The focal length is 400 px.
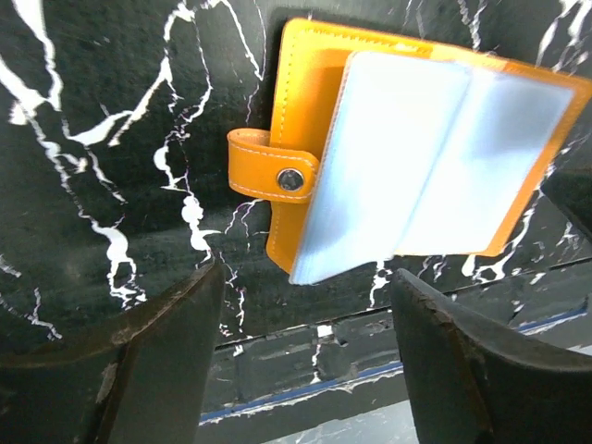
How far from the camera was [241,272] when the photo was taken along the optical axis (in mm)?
196

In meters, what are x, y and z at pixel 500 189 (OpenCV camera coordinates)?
(0.106, -0.017, 0.203)

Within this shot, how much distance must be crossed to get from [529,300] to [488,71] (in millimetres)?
212

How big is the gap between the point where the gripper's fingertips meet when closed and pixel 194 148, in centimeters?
6.3

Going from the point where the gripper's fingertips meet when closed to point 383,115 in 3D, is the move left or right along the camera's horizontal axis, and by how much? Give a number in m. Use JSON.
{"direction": "right", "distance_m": 0.027}

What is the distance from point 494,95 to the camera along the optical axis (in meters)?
0.17

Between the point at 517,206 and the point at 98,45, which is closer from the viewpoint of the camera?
the point at 98,45

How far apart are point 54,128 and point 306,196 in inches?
3.46

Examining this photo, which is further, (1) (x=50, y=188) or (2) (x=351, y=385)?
(2) (x=351, y=385)

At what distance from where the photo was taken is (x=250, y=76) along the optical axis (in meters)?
0.14

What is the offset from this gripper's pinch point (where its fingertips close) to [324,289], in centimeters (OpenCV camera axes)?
(1.2, 1.9, 7.3)

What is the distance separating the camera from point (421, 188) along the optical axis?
178 mm

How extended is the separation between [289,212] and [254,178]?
0.03 meters

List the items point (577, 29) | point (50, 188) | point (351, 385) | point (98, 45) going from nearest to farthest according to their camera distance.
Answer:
point (98, 45), point (50, 188), point (577, 29), point (351, 385)

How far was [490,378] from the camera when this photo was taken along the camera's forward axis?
6.5 centimetres

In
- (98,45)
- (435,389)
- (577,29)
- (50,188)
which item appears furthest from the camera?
(577,29)

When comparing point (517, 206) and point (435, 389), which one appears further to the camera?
point (517, 206)

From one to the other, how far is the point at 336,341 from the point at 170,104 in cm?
17.9

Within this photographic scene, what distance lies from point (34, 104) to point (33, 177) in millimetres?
26

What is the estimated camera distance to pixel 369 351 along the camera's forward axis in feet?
0.90

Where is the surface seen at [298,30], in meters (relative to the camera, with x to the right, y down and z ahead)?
(0.001, -0.062, 0.130)

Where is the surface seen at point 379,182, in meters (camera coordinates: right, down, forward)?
(0.033, -0.015, 0.157)

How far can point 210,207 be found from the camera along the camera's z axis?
0.17 m

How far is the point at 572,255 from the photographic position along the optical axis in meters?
0.28

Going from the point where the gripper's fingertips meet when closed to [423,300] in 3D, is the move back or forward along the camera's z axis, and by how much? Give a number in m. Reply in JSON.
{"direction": "back", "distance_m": 0.043}

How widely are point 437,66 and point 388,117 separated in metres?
0.03

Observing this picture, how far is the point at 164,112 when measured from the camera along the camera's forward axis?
0.466ft
